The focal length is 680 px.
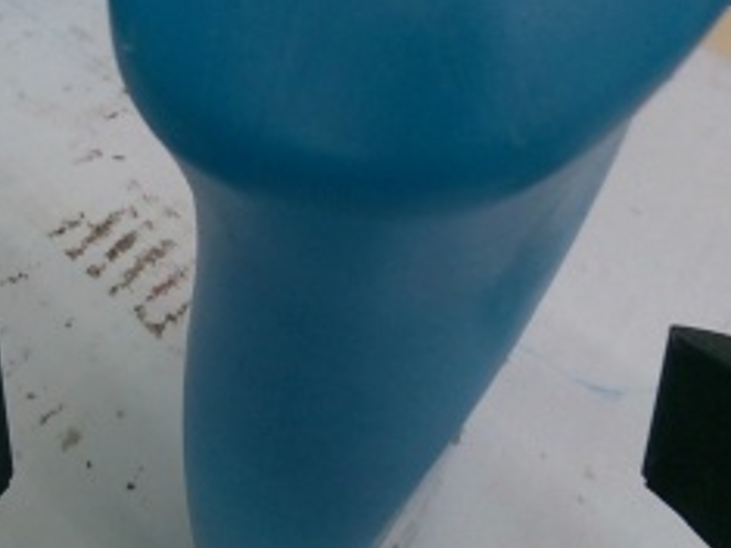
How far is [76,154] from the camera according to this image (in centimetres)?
24.7

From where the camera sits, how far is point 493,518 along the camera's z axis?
180mm

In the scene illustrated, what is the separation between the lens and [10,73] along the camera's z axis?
10.75 inches

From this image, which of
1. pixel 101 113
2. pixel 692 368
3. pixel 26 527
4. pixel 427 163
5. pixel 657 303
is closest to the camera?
pixel 427 163

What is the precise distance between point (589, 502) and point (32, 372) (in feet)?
0.525

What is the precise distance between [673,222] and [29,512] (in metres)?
0.233

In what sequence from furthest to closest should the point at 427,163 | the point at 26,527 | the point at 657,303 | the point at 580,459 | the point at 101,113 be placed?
the point at 101,113 → the point at 657,303 → the point at 580,459 → the point at 26,527 → the point at 427,163

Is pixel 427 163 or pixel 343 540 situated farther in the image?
pixel 343 540

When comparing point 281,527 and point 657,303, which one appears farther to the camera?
point 657,303

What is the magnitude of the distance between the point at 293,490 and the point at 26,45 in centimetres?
27.5

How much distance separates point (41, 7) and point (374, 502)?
12.04 inches

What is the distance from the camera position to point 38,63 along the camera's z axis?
0.279 m

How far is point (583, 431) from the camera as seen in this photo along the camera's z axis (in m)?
0.201

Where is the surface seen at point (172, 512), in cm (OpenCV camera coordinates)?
(-5.0, 6.2, 16.8)

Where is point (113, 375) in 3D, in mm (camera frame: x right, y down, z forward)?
(-74, 30, 190)

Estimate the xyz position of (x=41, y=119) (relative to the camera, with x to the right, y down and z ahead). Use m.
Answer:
(-0.128, -0.062, 0.256)

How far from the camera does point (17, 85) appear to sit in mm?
269

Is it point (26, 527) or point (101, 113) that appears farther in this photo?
point (101, 113)

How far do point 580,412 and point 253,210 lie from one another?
17.4 centimetres

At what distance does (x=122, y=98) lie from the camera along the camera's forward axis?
270 millimetres

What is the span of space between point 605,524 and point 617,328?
0.067 metres

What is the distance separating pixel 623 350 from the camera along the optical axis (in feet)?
0.727

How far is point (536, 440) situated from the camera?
0.645 feet
